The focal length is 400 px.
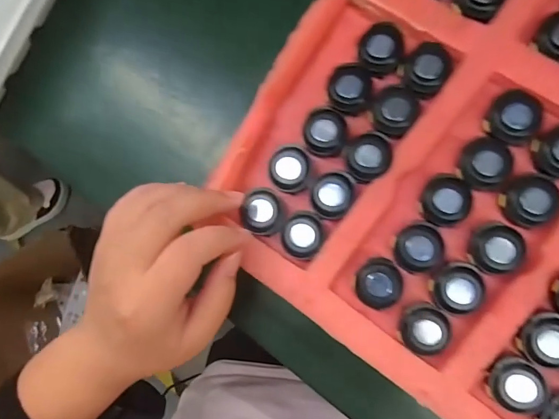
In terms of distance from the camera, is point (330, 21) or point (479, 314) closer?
point (479, 314)

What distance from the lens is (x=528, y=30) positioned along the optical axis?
0.808ft

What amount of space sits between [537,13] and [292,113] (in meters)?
0.15

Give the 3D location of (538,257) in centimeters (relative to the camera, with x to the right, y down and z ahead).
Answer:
(14.7, 2.8, 23.3)

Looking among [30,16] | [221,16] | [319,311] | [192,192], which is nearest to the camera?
[192,192]

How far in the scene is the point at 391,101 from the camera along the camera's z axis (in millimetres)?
254

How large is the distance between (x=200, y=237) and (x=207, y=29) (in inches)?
13.13

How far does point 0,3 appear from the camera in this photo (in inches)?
11.26

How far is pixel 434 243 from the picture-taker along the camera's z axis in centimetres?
24.0

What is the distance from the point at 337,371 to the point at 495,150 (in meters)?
0.17

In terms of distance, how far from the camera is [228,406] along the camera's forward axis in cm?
35.4

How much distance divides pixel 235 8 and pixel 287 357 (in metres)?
0.38

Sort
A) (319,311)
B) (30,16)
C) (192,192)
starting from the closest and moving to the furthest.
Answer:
(192,192) < (319,311) < (30,16)

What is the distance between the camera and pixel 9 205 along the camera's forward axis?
1025 millimetres

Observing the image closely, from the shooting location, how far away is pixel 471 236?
0.801 feet

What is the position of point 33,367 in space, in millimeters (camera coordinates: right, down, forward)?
(-156, 101, 245)

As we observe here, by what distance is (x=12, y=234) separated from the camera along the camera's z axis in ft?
3.54

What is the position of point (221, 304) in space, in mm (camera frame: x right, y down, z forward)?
(-33, 56, 229)

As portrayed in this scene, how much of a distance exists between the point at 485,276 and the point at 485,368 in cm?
5.3

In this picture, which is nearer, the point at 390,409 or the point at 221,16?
the point at 390,409

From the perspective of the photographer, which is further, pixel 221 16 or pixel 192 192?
pixel 221 16

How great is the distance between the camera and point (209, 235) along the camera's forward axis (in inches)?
8.24

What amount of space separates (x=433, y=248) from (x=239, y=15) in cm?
36.1
